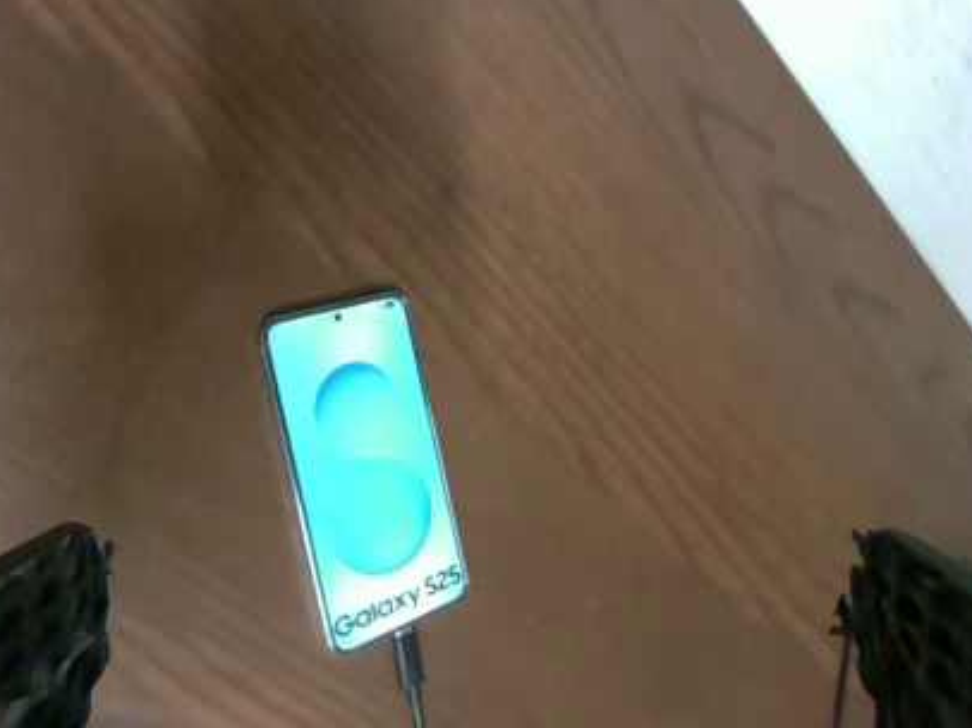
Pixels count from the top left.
<question>Tell me whether the phone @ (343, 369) is left or right of the end effector.</question>
<answer>Left</answer>
<question>Would the hand remain short of the phone following a 11 cm forward move along its axis? True or false?</question>
<answer>True</answer>
